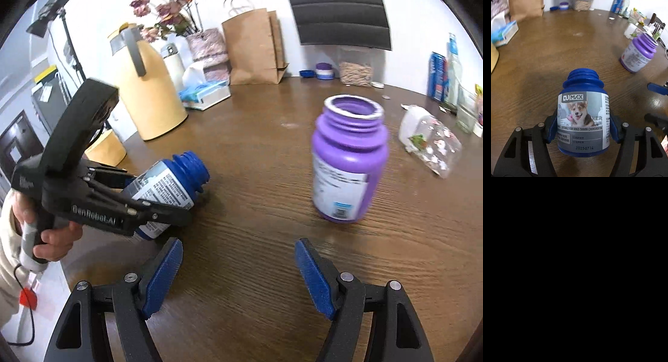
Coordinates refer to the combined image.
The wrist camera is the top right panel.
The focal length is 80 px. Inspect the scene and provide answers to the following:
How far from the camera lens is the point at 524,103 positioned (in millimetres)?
128

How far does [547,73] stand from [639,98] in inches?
8.11

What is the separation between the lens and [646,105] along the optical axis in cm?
14.9

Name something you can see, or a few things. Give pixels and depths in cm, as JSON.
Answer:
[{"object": "blue open-mouthed bottle", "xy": [583, 117], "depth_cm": 7.1}]

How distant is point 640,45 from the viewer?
0.383ft

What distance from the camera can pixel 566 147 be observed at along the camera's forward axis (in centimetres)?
6.6

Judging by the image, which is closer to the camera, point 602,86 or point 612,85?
point 602,86

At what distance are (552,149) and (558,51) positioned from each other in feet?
0.651

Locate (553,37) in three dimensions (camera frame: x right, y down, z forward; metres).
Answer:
(-0.075, -0.144, 0.198)

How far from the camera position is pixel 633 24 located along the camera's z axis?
0.195m

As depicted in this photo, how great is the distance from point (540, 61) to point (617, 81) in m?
0.170

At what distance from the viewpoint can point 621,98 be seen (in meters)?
0.149

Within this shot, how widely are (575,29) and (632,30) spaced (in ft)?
0.682

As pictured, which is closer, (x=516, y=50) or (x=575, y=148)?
(x=575, y=148)

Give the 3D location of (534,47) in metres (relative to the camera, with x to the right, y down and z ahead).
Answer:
(-0.121, -0.105, 0.178)

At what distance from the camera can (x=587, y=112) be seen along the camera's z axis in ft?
0.238

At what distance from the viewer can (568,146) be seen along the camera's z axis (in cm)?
6.5

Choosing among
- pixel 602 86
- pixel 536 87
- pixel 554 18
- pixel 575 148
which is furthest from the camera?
pixel 554 18
